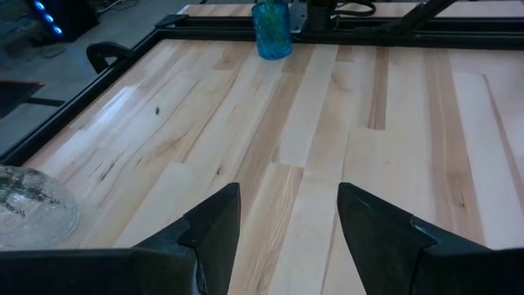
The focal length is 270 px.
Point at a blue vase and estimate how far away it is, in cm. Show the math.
Location: (272, 17)
Endpoints: (255, 32), (289, 28)
Size in the image = sqrt((289 - 255)**2 + (32 - 28)**2) = 34 px
True size ~ 6.1 cm
Depth = focal length * true size / size in the image = 270 * 6.1 / 34 = 48.4 cm
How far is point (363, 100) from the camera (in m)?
0.39
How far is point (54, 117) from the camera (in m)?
0.43
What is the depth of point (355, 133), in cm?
34.6
